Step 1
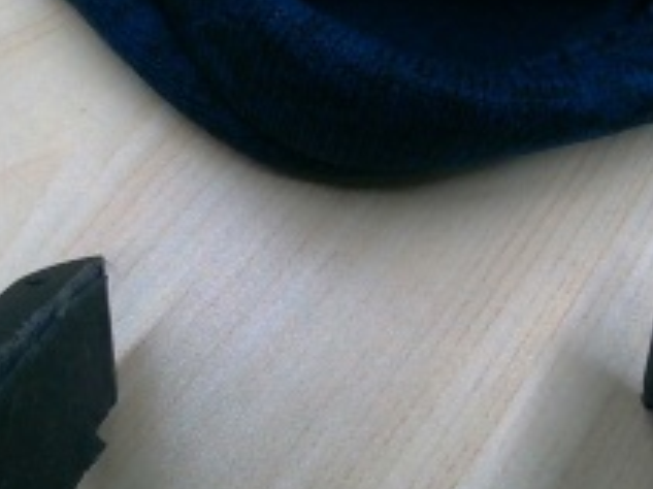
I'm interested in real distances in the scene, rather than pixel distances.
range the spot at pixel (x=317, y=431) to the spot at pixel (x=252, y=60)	6.2 cm
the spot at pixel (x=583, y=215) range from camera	12.0 cm
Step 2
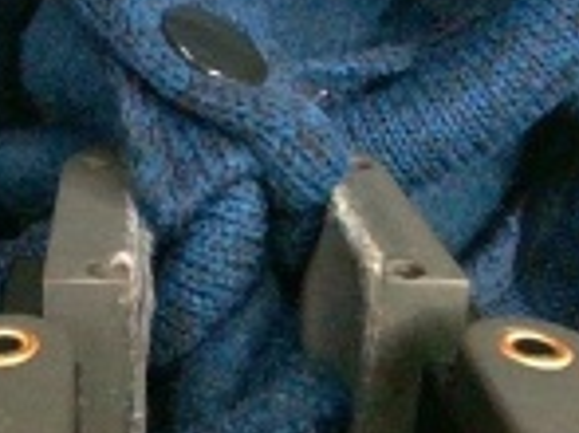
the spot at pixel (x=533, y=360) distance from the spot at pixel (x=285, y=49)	4.9 cm
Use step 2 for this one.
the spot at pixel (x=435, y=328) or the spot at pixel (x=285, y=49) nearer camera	the spot at pixel (x=435, y=328)
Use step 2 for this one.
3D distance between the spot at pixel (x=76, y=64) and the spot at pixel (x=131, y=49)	1.0 cm
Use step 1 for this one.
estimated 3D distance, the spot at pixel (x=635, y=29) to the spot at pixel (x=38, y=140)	11.2 cm
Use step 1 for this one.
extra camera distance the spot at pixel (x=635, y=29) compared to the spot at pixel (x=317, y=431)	2.1 cm
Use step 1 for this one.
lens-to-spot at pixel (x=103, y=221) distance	11.8 cm
